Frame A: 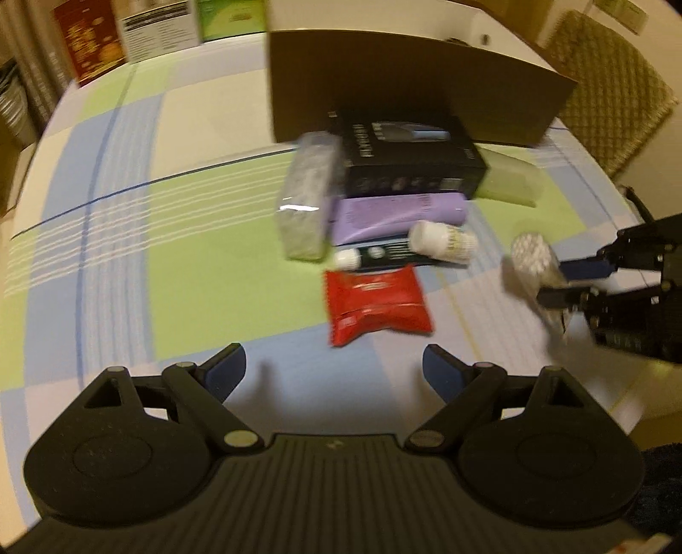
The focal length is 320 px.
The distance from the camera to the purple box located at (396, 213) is 23.6 cm.
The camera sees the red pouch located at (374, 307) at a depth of 19.8 cm.
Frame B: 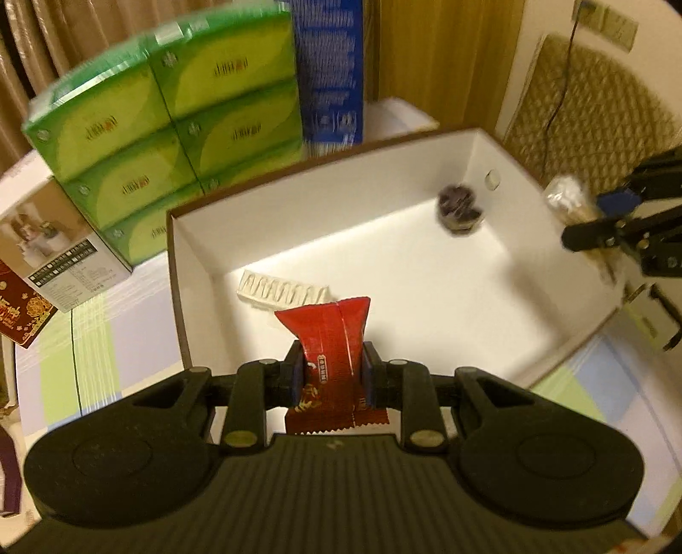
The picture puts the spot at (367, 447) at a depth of 6.1 cm.
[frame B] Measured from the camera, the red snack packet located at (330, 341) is 13.2 cm away.
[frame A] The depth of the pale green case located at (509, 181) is 27.1 cm.
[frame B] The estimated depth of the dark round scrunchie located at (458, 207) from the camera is 33.5 cm.
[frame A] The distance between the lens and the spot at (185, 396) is 7.4 cm.
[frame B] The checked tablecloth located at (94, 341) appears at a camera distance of 29.5 cm.
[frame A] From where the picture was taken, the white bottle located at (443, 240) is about 21.7 cm away.
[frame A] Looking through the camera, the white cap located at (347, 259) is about 21.6 cm away.
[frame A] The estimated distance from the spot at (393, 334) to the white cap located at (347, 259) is 5.9 cm.
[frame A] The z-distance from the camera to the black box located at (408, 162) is 22.9 cm.
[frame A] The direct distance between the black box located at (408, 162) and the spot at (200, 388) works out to 21.2 cm.
